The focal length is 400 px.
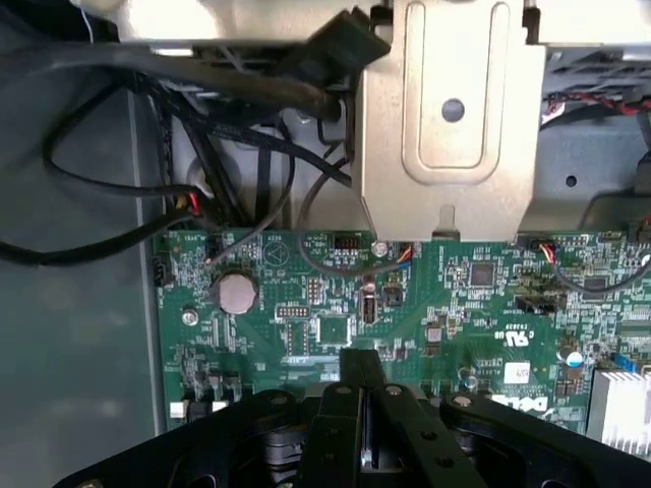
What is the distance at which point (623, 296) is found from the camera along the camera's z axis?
0.200 meters

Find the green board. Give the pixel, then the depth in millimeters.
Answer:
(458, 295), 199 millimeters

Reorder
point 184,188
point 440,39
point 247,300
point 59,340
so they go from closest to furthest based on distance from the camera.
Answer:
point 440,39 < point 59,340 < point 184,188 < point 247,300

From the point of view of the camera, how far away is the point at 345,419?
92mm

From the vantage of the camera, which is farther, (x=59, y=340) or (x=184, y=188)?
(x=184, y=188)

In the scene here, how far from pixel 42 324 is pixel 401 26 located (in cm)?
13.1

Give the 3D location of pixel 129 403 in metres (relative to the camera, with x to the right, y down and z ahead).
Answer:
(-0.087, 0.069, 0.177)

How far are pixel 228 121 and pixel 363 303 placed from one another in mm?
100

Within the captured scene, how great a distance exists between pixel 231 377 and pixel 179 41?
6.21 inches

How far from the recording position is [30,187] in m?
0.113

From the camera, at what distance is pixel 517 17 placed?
0.103 metres

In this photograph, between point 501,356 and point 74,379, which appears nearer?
point 74,379

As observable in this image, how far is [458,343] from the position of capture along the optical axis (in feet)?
0.668

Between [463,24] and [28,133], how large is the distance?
124mm

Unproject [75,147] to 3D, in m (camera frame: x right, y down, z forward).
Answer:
(-0.085, -0.034, 0.135)

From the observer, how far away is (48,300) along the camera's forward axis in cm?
11.9

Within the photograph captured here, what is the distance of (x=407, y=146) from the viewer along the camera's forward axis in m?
0.106

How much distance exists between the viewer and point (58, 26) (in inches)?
4.66

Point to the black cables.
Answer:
(153, 193)
